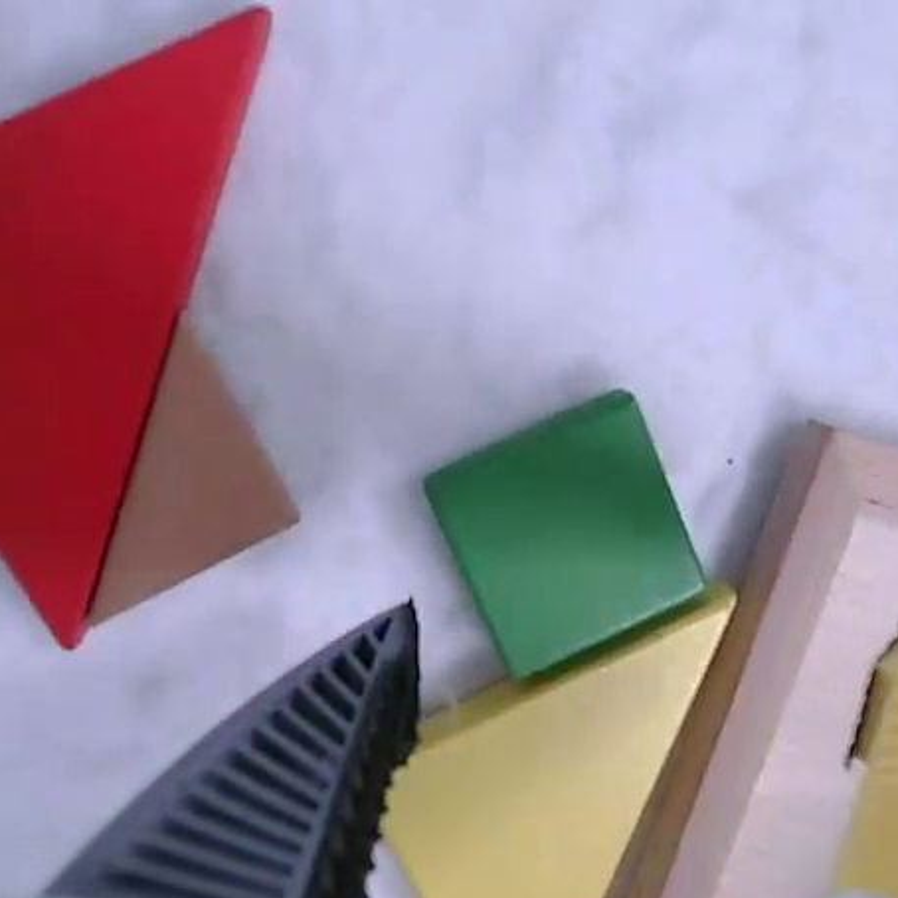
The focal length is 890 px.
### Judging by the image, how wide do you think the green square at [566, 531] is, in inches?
around 1.3 in

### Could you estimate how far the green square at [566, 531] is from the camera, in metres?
around 0.137 m

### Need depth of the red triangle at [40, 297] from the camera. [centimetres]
around 11.9 cm

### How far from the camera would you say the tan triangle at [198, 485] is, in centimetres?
around 12.8 cm

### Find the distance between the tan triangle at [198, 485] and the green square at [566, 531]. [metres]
around 0.055 m

